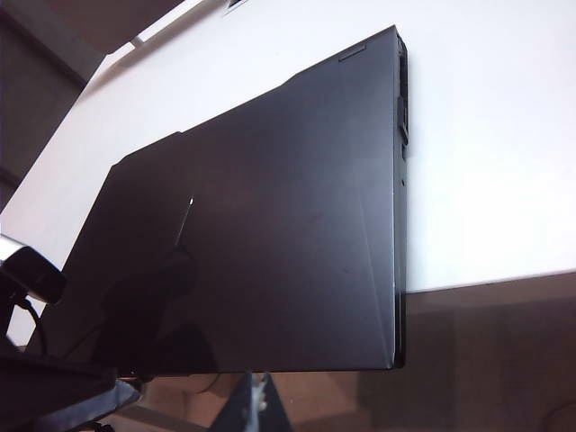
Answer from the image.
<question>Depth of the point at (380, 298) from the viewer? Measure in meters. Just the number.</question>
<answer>0.196</answer>
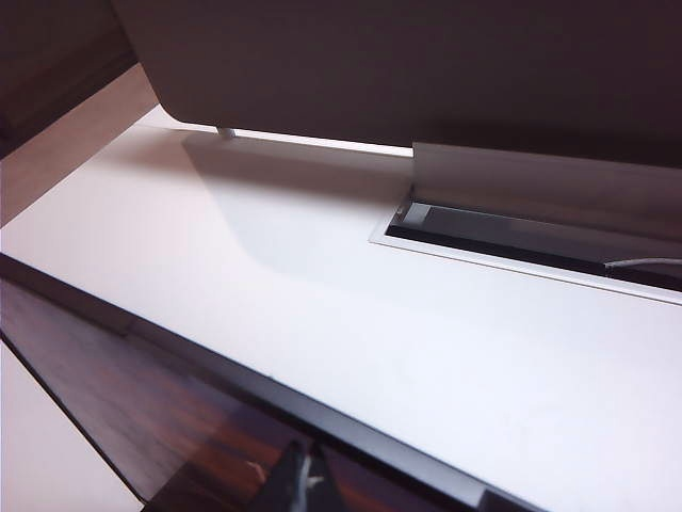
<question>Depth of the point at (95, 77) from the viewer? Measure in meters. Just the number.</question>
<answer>2.729</answer>
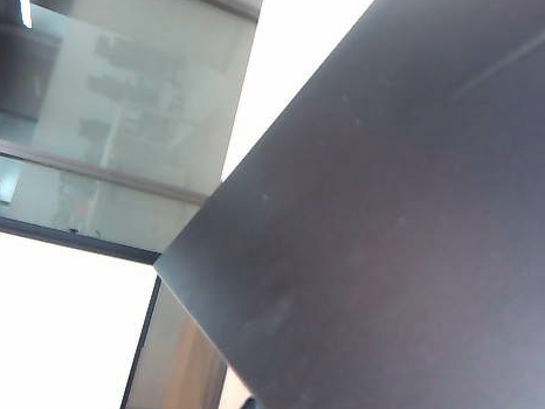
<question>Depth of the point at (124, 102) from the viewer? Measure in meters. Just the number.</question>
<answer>2.459</answer>
